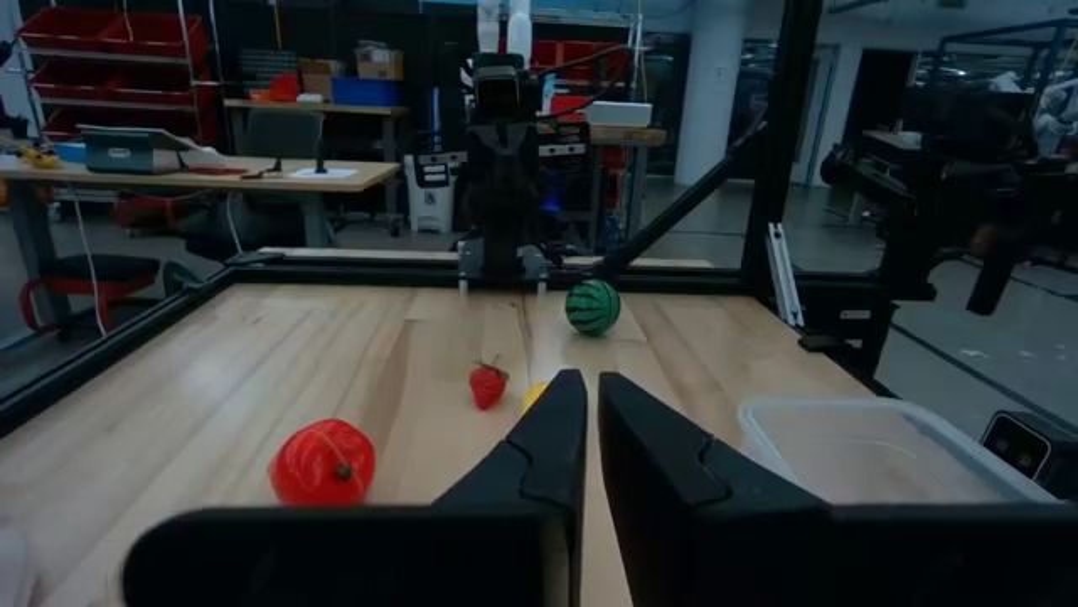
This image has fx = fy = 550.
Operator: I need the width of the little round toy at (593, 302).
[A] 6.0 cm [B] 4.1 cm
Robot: A
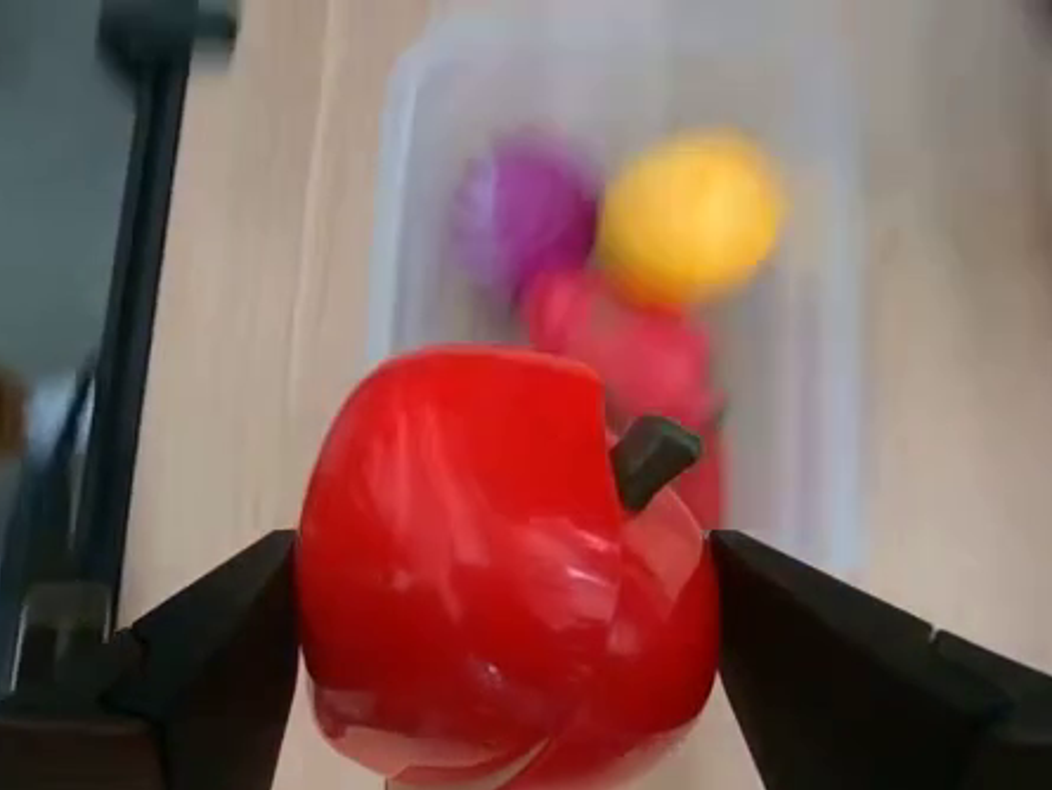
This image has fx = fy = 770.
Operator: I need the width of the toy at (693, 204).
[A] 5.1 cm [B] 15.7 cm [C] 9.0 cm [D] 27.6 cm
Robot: A
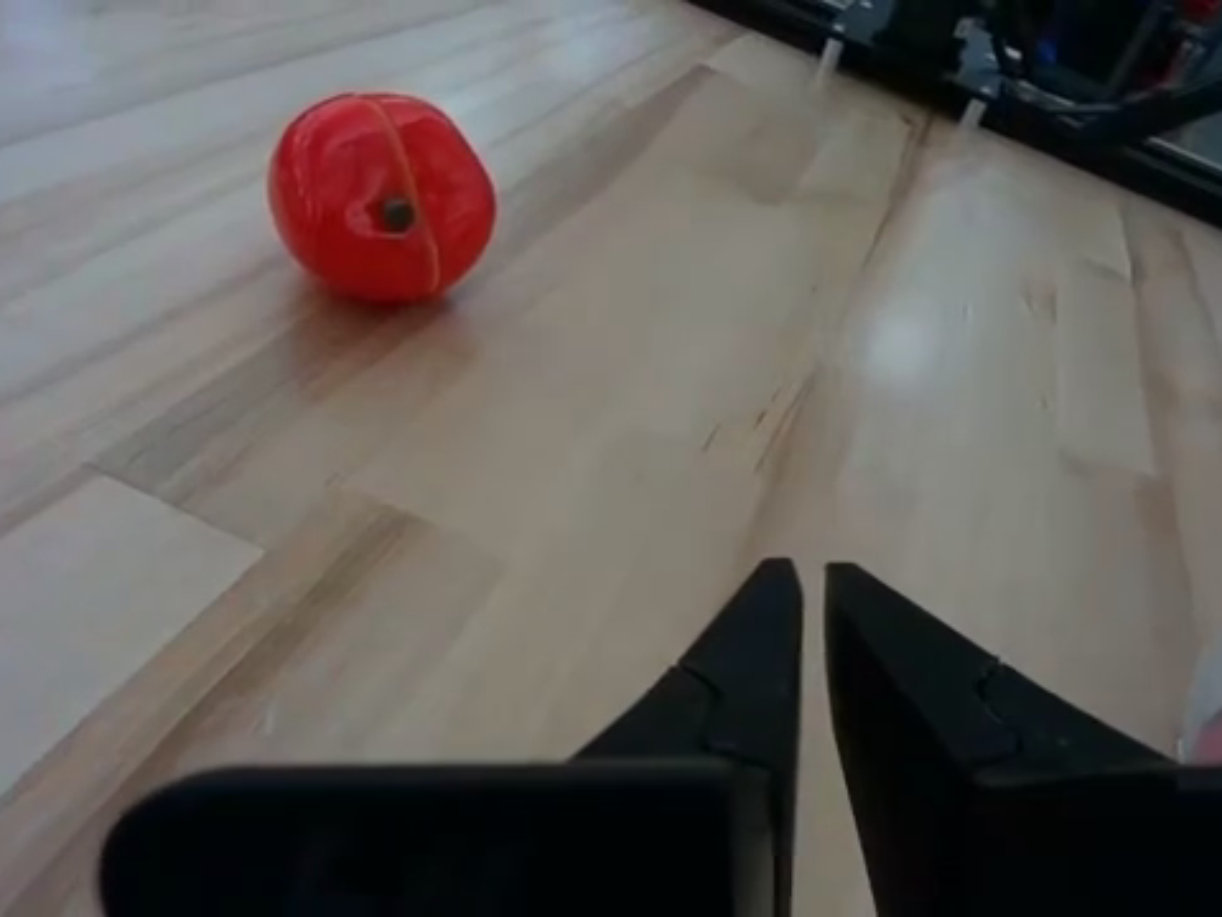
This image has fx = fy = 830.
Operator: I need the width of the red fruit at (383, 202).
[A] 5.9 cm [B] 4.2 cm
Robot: A
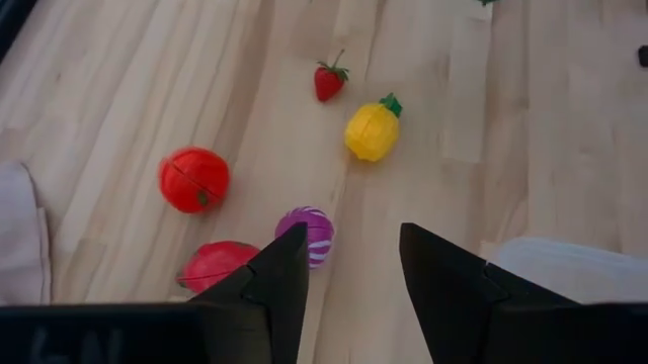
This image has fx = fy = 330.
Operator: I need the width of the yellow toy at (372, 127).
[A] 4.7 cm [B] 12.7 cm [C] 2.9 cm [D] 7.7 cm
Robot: A
